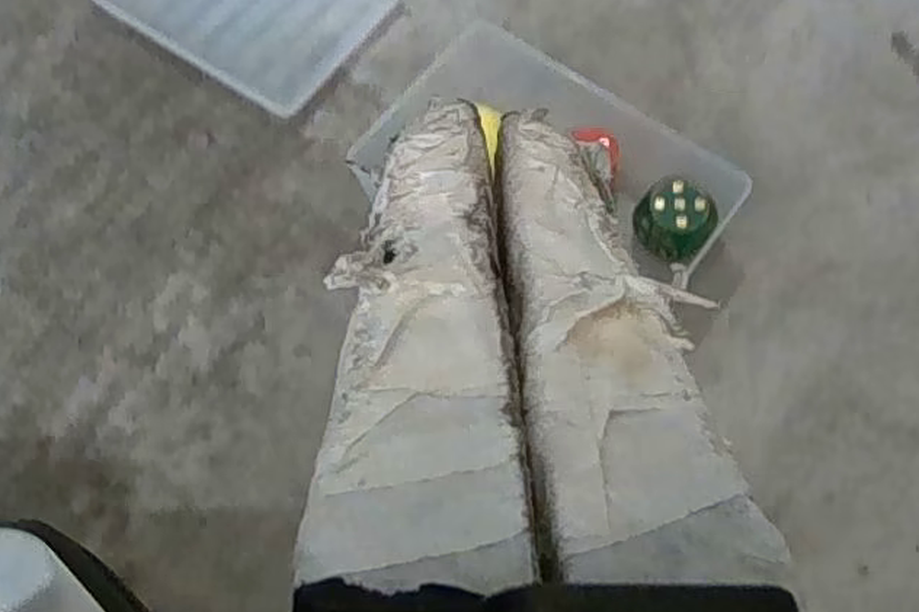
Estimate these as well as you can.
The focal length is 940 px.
[request] Can you estimate how wide the green die actually is in metres?
[reply] 0.061
[request] Depth estimate for the green die, please. (in metres)
[reply] 0.710
[request] camera to the box distance pls
(in metres)
[reply] 0.733
